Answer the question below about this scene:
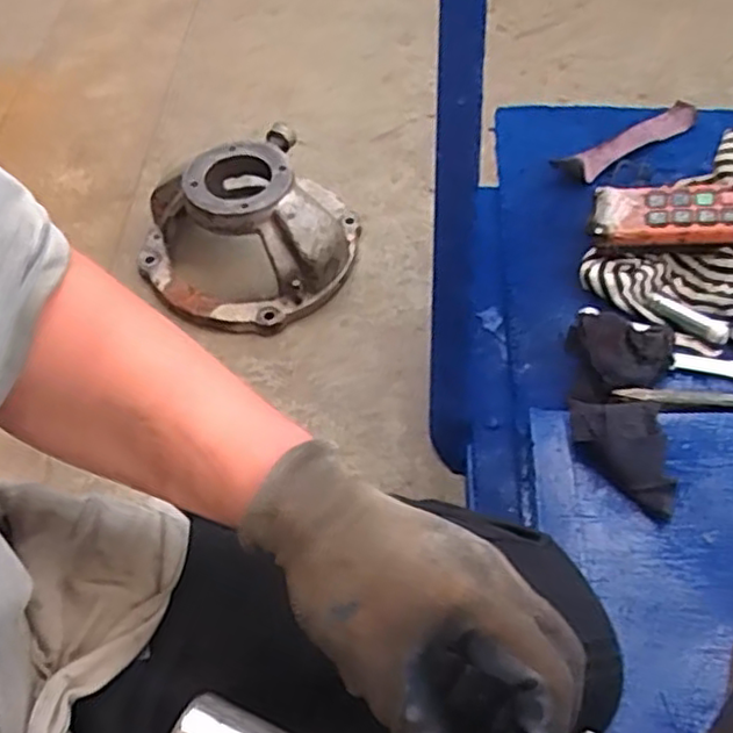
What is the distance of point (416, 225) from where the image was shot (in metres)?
1.188

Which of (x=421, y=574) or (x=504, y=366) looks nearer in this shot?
(x=421, y=574)

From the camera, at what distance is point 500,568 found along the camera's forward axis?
32.7 centimetres

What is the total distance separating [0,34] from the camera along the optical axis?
169.5 centimetres

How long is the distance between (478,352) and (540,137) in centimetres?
37.0

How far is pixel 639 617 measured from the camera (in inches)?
24.16

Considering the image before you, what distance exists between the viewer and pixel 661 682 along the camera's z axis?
58.6 centimetres

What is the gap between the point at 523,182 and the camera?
3.039 ft

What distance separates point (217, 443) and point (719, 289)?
646mm

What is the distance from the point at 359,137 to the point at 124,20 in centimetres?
62.8

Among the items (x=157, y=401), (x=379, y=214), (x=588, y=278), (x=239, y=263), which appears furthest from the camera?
(x=379, y=214)

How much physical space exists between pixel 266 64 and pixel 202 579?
1297mm

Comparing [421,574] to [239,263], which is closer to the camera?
[421,574]

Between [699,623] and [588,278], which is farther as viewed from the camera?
[588,278]

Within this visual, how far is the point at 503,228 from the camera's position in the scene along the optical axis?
0.898 metres

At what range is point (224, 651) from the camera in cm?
41.7

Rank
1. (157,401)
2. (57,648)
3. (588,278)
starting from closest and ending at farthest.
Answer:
(157,401)
(57,648)
(588,278)

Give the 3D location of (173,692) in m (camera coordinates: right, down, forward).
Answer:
(-0.106, 0.180, 0.407)

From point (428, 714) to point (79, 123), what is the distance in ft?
4.629

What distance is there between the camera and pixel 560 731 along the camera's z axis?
11.60 inches

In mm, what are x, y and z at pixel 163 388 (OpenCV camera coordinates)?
(-99, 11, 362)

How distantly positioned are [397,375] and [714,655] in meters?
0.529

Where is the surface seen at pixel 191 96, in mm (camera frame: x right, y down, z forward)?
(-332, -510, 1401)
